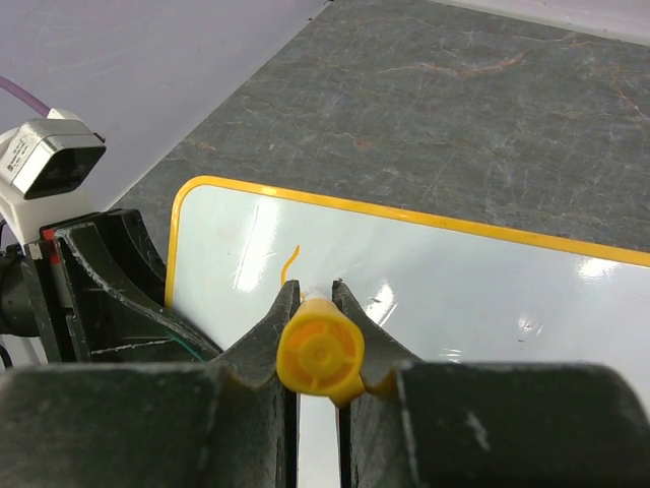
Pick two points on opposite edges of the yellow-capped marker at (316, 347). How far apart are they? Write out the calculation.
Physical size ≈ 1.6 cm
Endpoints: (281, 335), (362, 363)
Size in the image = sqrt((362 - 281)^2 + (363 - 335)^2) = 86 px
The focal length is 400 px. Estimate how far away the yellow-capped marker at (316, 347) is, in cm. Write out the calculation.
Distance = focal length * physical size / size in the image = 400 * 1.6 / 86 = 7.4 cm
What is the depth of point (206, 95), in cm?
64.5
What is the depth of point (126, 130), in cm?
60.4
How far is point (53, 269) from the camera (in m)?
0.229
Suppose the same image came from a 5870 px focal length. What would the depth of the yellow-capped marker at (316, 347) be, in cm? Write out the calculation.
Distance = focal length * physical size / size in the image = 5870 * 1.6 / 86 = 109.2 cm
